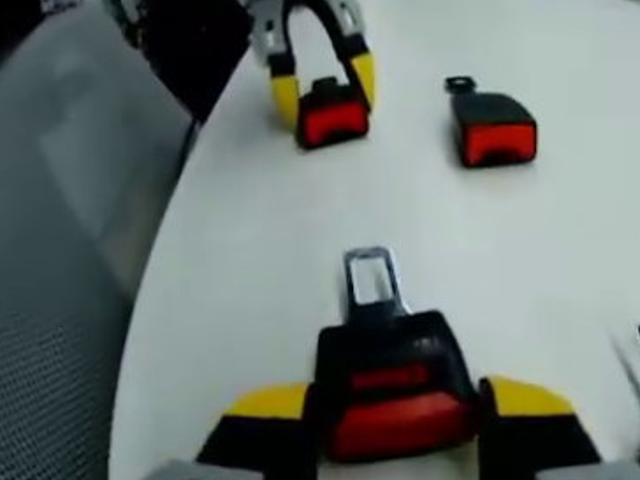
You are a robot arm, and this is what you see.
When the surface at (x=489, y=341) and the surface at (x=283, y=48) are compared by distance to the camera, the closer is the surface at (x=489, y=341).
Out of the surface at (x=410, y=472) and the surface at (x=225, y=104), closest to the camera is the surface at (x=410, y=472).
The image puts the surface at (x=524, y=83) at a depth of 292 mm.
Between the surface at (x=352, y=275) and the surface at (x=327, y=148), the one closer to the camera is the surface at (x=352, y=275).
